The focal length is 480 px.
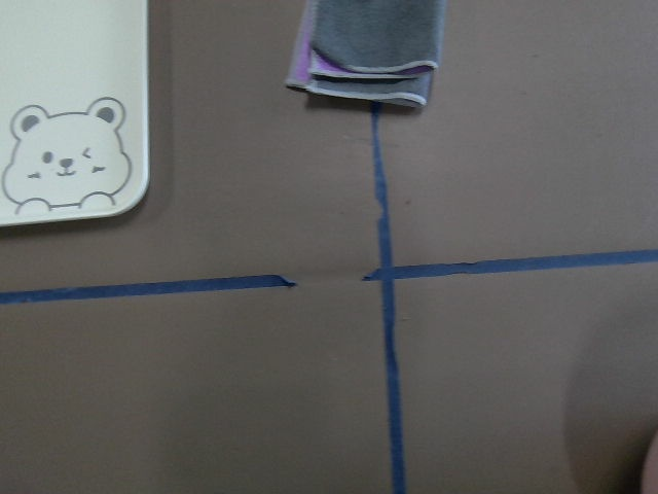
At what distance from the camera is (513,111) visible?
40.2cm

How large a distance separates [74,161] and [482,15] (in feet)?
1.239

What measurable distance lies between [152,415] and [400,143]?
297mm

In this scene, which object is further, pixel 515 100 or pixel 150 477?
pixel 515 100

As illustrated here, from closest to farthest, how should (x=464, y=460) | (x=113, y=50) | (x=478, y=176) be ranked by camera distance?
1. (x=464, y=460)
2. (x=478, y=176)
3. (x=113, y=50)

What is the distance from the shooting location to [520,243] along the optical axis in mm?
383

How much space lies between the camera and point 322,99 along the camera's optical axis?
0.411 metres

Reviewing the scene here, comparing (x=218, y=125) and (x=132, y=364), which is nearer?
(x=132, y=364)

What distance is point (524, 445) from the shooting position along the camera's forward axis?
1.175 feet

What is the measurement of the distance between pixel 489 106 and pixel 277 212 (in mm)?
201

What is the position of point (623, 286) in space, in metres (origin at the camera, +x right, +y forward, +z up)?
(0.231, 0.374, -0.032)

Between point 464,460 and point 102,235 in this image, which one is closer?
point 464,460

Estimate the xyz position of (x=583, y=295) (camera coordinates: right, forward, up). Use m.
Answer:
(0.200, 0.374, -0.040)

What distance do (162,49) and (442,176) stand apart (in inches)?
10.69

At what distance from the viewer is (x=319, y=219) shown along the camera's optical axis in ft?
1.291

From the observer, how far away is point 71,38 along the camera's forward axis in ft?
1.412

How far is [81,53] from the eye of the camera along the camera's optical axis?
427 millimetres

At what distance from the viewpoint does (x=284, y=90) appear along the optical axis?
41.4 cm

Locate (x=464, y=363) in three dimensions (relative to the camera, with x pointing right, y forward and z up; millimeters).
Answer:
(104, 370, -92)

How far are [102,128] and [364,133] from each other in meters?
0.228

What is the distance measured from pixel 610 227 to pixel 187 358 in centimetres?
35.5

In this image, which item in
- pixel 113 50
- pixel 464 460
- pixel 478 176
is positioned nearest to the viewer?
pixel 464 460

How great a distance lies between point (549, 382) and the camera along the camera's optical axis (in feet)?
1.197
